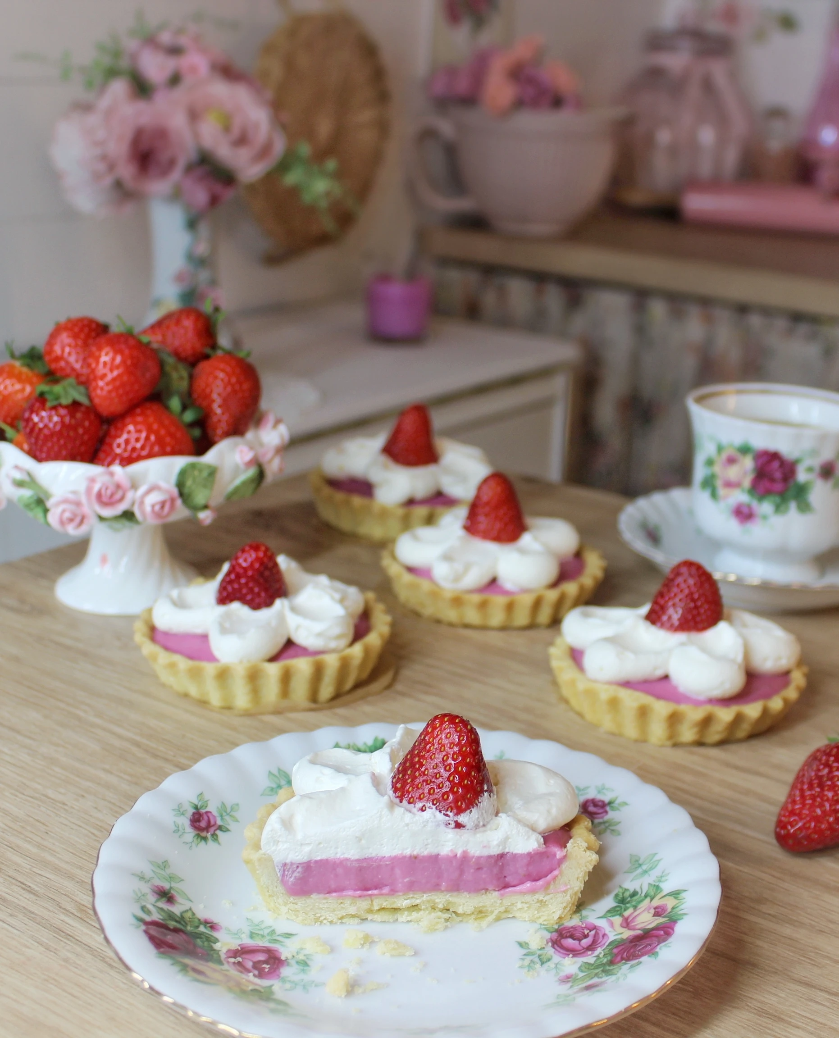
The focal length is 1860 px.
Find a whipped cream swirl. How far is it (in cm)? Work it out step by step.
Location: (389, 827)
Endpoints: (271, 815), (576, 806)
Size in pixels = √((576 − 271)² + (815 − 806)²) = 305 px
Physical size ≈ 9.5 cm
Distance from the camera = focal length × physical size ÷ size in pixels = 1860 × 9.5 ÷ 305 = 57.9 cm
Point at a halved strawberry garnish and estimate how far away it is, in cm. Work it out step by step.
Location: (444, 772)
Endpoints: (448, 714), (448, 826)
Size in pixels = 826 − 714 = 112 px
Physical size ≈ 3.5 cm
Distance from the camera = focal length × physical size ÷ size in pixels = 1860 × 3.5 ÷ 112 = 58.1 cm
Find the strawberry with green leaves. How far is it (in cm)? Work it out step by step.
Location: (144, 436)
Endpoints: (100, 446), (186, 428)
Size in pixels = √((186 − 100)² + (446 − 428)²) = 88 px
Physical size ≈ 3.5 cm
Distance from the camera = focal length × physical size ÷ size in pixels = 1860 × 3.5 ÷ 88 = 74.0 cm
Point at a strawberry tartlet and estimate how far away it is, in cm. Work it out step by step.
Location: (421, 835)
Endpoints: (246, 835), (592, 835)
Size in pixels = 592 − 246 = 346 px
Physical size ≈ 10.8 cm
Distance from the camera = focal length × physical size ÷ size in pixels = 1860 × 10.8 ÷ 346 = 58.1 cm
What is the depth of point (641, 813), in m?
0.620
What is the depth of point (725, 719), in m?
0.680
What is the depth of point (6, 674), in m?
0.722
